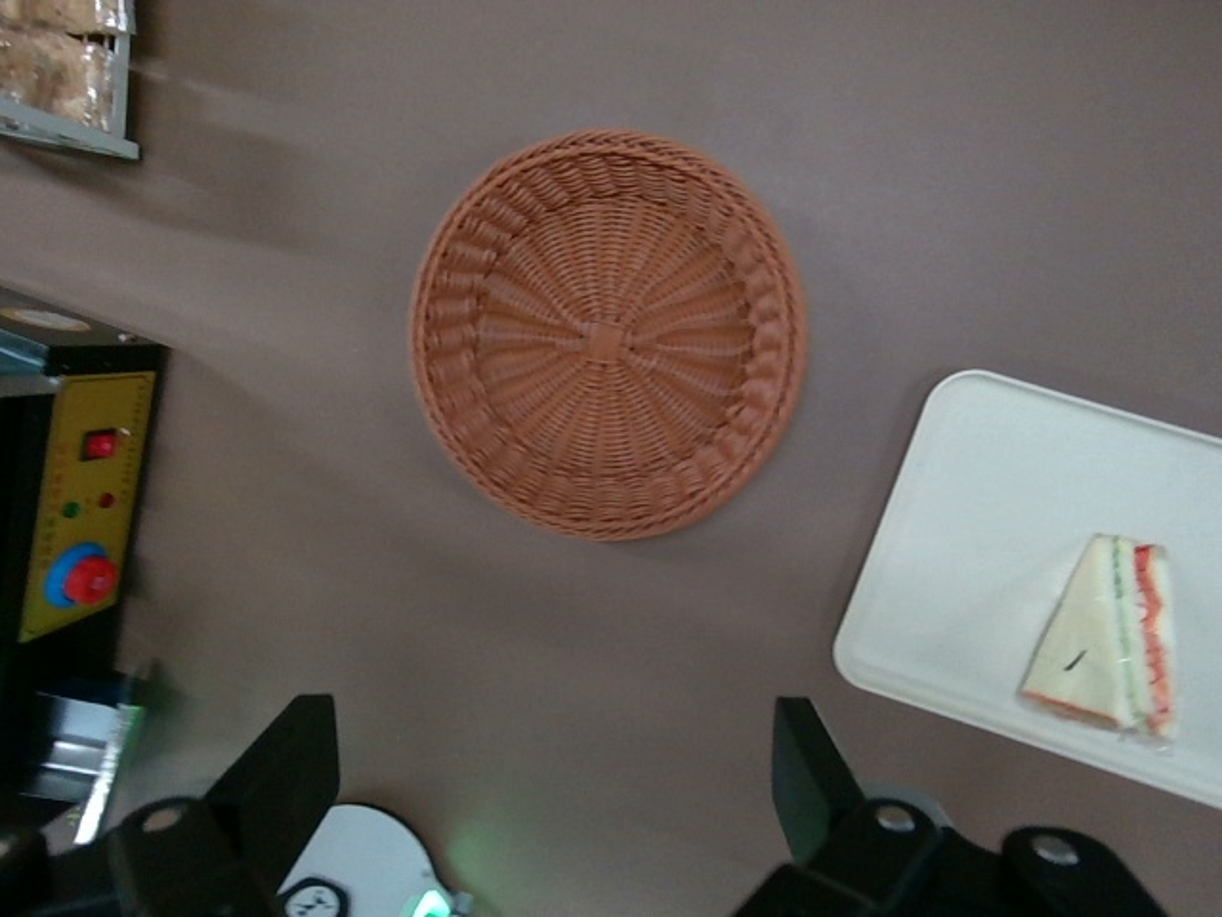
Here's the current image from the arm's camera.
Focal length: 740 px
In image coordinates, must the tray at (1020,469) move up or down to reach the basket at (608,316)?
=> up
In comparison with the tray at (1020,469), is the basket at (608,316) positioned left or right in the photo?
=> left
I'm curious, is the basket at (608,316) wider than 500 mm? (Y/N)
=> N
